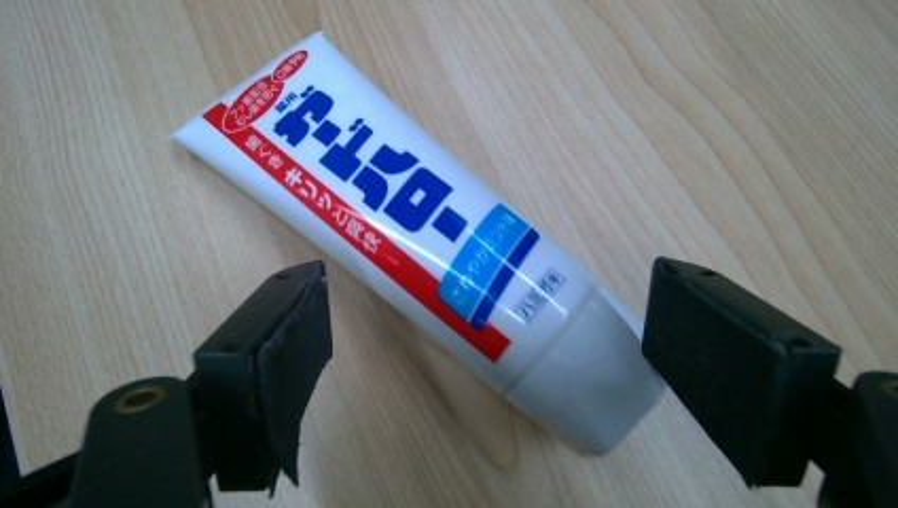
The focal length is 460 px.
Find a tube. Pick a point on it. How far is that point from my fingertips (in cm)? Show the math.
Where the fingertips would meet: at (484, 280), depth ≈ 11.2 cm
Tube: at (414, 223), depth ≈ 11.6 cm
Ahead = object depth - fingertip depth = 11.6 - 11.2 = 0.4 cm
Right of the fingertips ≈ -1.7 cm
Down from the fingertips ≈ -1.4 cm
Total distance = √(ahead² + right² + down²) = √(0.4² + (-1.7)² + (-1.4)²) = 2.2 cm
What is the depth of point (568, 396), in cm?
10.9
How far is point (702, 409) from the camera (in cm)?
7.9
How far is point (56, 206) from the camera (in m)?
0.14
